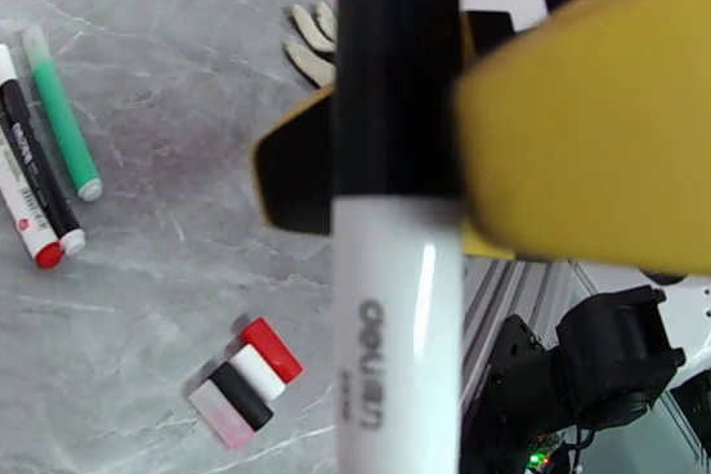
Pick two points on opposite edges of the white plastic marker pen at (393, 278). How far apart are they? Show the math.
Actual size ≈ 1.4 cm
Edges: (334, 278), (461, 278)
Size in the image = 461 - 334 = 127 px
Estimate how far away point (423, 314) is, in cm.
5.6
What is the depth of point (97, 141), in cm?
27.8
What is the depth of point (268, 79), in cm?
42.0
